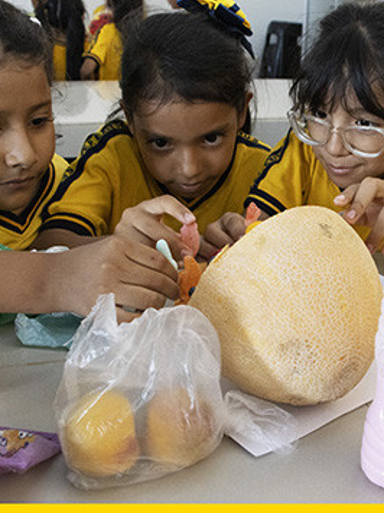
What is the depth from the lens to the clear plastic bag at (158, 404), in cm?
55.5
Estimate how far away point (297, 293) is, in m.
0.631
